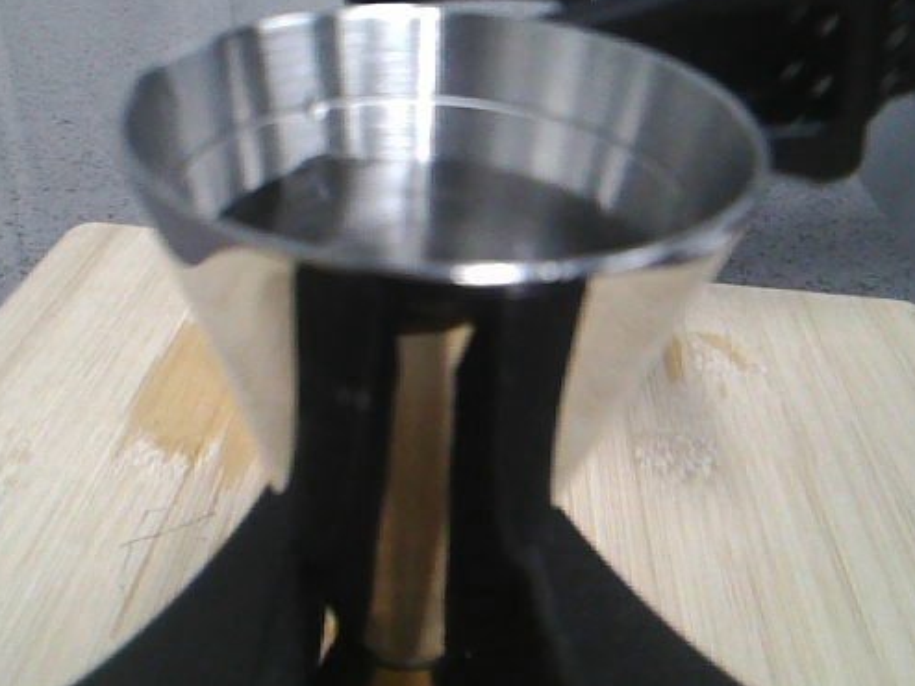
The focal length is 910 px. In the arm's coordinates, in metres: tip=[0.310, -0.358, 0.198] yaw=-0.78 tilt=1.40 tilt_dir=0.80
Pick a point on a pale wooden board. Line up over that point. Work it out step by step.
Pale wooden board: at (789, 490)
Spot straight below the gripper: (403, 510)
Offset right in the image ≈ 0.091 m
Offset up in the image ≈ 0.073 m
Image right, in the arm's axes = (cos(yaw), sin(yaw)) = (cos(-0.78), sin(-0.78)) = (0.711, -0.703)
Image up, in the arm's axes = (-sin(yaw), cos(yaw)) = (0.703, 0.711)
Move = offset right × image right + offset up × image up = 0.091 × (0.711, -0.703) + 0.073 × (0.703, 0.711) = (0.116, -0.012) m
Target = tip + move = (0.310, -0.358) + (0.116, -0.012) = (0.426, -0.370) m
Distance to move = √(0.116² + (-0.012)²) = 0.117 m
Lined up already (within 0.02 m)? 0.117 ≥ 0.02, so no
